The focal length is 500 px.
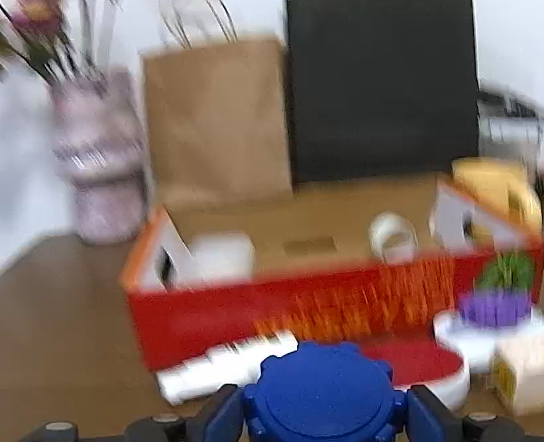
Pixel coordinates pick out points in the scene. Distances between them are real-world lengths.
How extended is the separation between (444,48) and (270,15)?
0.860ft

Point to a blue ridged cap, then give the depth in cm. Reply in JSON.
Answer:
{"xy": [321, 415], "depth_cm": 13.4}

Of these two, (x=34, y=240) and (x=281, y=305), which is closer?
(x=281, y=305)

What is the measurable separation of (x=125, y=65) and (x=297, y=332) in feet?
1.814

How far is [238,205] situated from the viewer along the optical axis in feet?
1.837

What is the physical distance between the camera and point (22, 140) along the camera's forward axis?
764 mm

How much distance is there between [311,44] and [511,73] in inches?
13.87

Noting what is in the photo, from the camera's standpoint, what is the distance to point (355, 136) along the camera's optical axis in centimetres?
64.7

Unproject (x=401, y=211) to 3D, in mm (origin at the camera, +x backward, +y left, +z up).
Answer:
(-575, -153, 12)

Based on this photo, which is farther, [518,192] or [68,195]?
[68,195]

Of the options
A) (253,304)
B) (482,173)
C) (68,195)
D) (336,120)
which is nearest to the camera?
(253,304)

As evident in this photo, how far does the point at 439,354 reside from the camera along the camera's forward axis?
0.979ft

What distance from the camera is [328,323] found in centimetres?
35.7

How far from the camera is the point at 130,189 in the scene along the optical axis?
699 millimetres

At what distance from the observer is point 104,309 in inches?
18.73

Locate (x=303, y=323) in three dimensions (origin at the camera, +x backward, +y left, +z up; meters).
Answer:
(-0.354, -0.023, -0.074)

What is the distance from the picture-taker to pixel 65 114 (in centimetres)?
62.8

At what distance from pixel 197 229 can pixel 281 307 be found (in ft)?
0.782
